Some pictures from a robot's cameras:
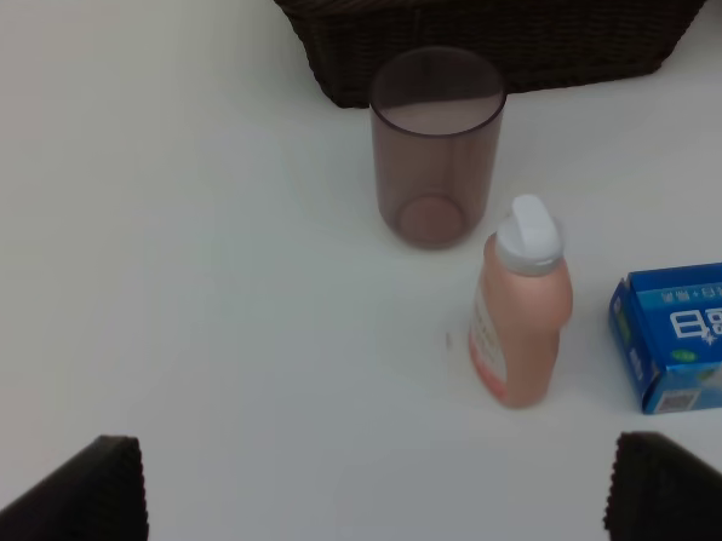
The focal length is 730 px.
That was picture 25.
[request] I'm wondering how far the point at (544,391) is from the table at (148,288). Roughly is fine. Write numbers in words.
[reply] Twenty-three centimetres.
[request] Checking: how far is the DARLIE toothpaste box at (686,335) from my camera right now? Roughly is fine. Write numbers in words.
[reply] Thirty-five centimetres.
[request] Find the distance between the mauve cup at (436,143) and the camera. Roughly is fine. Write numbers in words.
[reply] Thirty-six centimetres.
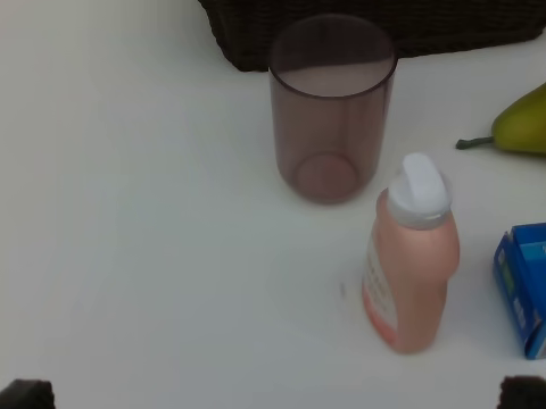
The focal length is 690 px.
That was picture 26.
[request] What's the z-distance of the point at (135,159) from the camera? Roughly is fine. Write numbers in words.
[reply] Thirty-eight centimetres.
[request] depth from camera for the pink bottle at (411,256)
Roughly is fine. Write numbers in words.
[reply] Twenty-six centimetres.
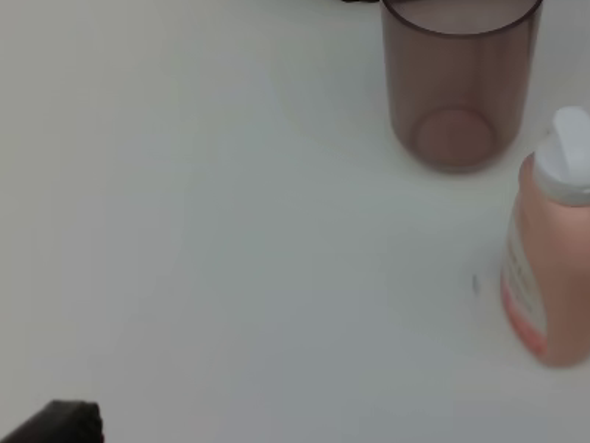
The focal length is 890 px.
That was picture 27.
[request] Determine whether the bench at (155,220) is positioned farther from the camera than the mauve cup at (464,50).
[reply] Yes.
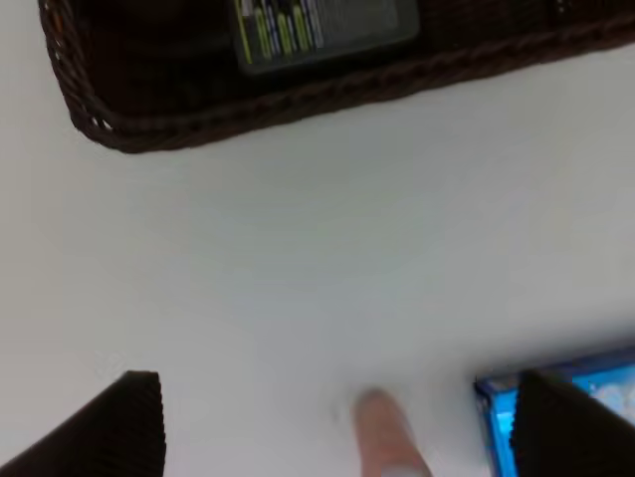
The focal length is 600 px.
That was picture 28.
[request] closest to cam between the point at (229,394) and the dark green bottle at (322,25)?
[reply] The dark green bottle at (322,25).
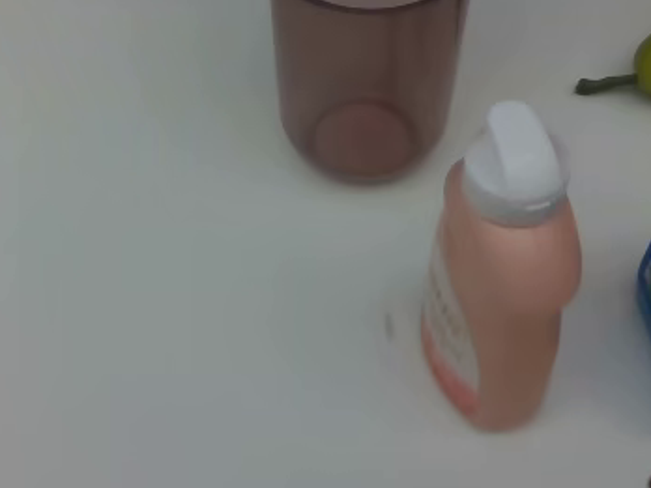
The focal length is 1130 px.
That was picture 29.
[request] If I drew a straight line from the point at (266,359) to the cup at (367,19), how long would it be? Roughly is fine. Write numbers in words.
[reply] Ten centimetres.
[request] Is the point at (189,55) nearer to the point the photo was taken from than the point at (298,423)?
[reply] No.
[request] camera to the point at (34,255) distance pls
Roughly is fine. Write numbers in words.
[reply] Thirty-four centimetres.
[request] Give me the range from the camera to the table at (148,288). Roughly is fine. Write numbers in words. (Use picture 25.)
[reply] Forty-four centimetres.
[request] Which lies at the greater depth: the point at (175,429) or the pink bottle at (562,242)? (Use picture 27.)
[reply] The point at (175,429).
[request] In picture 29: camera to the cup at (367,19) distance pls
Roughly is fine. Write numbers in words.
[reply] Twenty-nine centimetres.
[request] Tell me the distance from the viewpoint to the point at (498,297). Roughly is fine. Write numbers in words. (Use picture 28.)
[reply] Thirty-nine centimetres.
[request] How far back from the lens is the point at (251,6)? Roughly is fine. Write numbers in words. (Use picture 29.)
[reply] Forty centimetres.
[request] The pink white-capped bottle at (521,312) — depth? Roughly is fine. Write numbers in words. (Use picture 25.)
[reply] Thirty-two centimetres.
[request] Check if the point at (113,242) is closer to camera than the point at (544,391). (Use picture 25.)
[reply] No.
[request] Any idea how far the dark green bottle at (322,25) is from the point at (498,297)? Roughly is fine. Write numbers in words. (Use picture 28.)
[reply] Twenty centimetres.
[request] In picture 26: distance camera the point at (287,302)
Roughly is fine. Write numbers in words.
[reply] Thirty-three centimetres.
